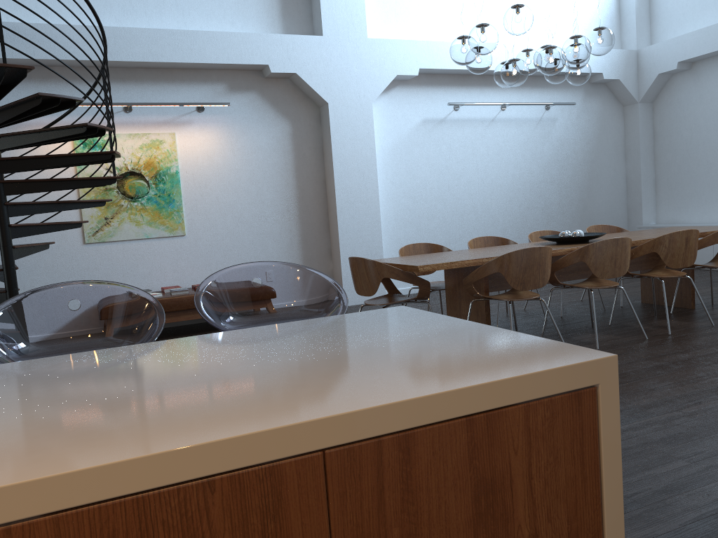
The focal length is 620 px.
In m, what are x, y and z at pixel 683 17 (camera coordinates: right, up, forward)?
(4.80, 3.71, 9.18)

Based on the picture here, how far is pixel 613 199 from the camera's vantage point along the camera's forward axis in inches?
394

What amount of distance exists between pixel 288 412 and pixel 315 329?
721mm

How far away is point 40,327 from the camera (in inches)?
79.0

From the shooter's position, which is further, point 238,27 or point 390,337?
point 238,27

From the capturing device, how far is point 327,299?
229 centimetres

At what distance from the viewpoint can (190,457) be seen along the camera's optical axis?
2.92ft

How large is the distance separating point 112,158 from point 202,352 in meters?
4.51

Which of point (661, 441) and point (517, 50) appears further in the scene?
point (517, 50)

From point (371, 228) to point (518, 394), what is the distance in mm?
6912

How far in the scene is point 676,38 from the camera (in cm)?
900

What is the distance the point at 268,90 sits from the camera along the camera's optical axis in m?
7.67

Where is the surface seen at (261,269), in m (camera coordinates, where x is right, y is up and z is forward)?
(-0.37, 0.00, 2.37)

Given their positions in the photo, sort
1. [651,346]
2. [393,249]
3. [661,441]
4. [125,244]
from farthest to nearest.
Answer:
[393,249], [125,244], [651,346], [661,441]

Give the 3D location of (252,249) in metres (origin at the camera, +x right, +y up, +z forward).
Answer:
(-1.32, 0.25, 7.68)

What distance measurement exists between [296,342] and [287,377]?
34 cm

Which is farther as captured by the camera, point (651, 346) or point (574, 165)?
point (574, 165)

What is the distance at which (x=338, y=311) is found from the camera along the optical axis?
2142 millimetres

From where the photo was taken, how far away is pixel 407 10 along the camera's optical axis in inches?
329

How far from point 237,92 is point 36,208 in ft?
9.54

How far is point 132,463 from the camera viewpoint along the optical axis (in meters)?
0.86

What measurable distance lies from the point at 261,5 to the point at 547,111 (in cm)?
449

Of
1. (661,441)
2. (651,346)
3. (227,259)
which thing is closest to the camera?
(661,441)
